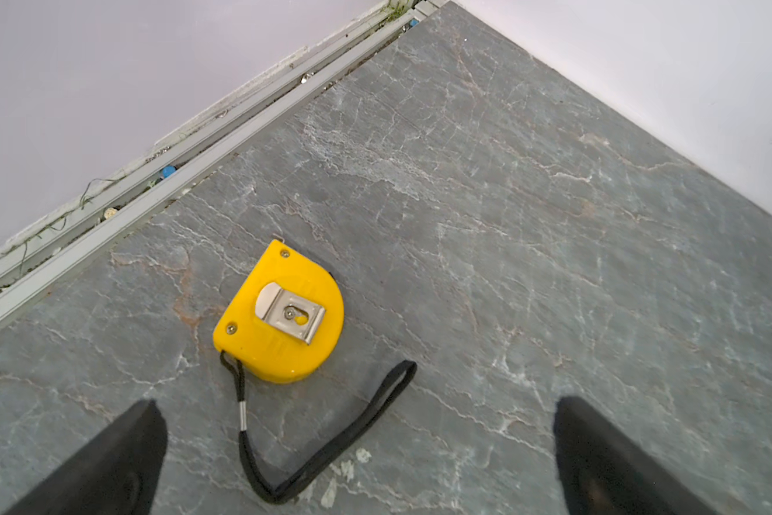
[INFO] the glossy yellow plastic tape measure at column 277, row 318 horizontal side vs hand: Left.
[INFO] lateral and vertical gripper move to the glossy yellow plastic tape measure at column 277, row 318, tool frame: 0.03m left, 0.04m down.
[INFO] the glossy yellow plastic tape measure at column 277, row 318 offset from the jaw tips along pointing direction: 0.08m.
